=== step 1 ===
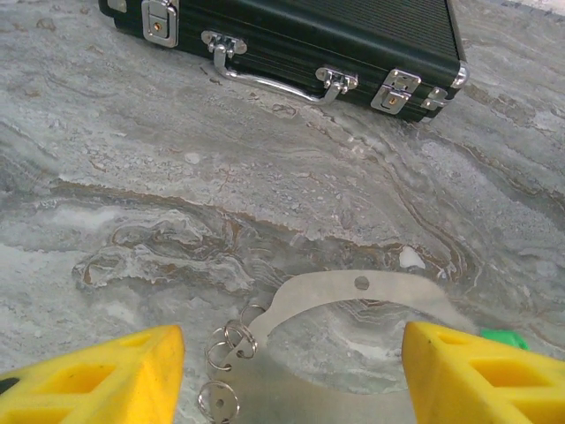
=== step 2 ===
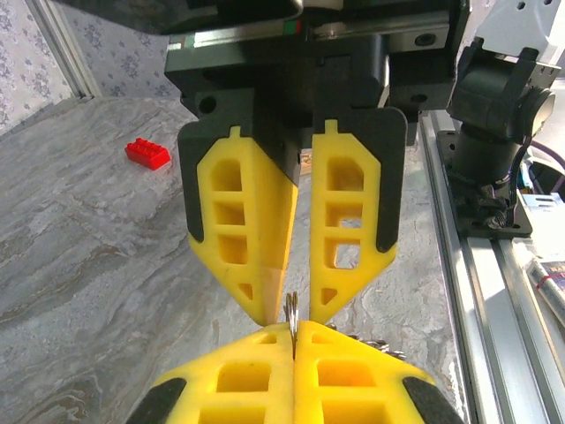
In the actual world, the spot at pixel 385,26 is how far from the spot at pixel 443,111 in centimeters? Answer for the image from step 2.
About 51.0 cm, straight-line.
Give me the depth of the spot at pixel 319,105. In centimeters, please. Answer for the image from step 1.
I'd estimate 31.3 cm.
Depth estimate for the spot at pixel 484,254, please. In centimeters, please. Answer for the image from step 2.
I'd estimate 33.5 cm.
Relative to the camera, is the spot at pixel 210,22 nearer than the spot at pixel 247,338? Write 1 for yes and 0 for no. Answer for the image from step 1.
0
